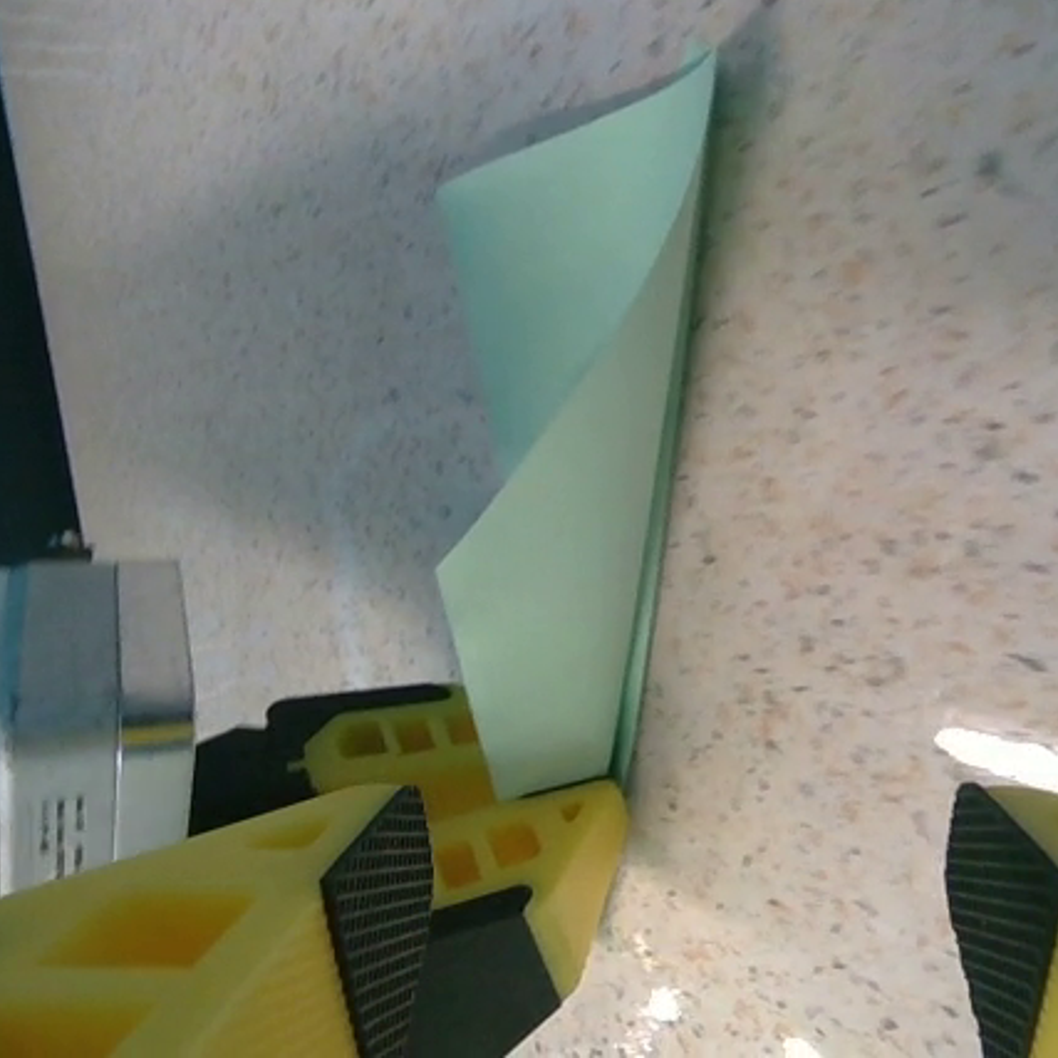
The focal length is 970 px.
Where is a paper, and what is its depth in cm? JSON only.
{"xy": [576, 229], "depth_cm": 19.7}
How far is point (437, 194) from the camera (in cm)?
23.5
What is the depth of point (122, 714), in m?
0.126
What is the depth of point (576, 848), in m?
0.193
